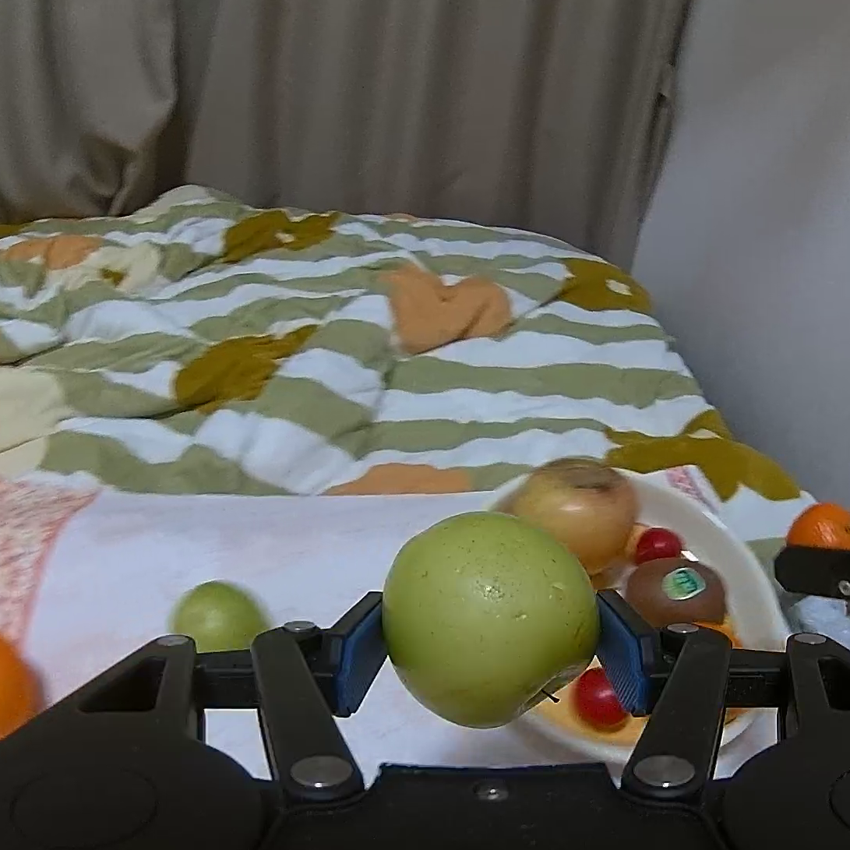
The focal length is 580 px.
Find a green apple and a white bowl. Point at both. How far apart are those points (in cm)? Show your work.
Green apple: pixel (491, 619), depth ≈ 12.0 cm
White bowl: pixel (755, 612), depth ≈ 33.3 cm
Gap in the image plane ≈ 17.4 cm
Depth gap = 33.3 - 12.0 = 21.3 cm
Distance = √(gap in the image plane² + depth gap²) = √(17.4² + 21.3²) = 27.5 cm
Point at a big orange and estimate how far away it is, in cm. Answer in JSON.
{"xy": [824, 525], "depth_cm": 19.8}
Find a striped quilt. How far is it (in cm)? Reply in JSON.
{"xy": [201, 342], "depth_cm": 73.8}
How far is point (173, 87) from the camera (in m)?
0.851
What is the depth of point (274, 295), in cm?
85.5
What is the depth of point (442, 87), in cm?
109.5
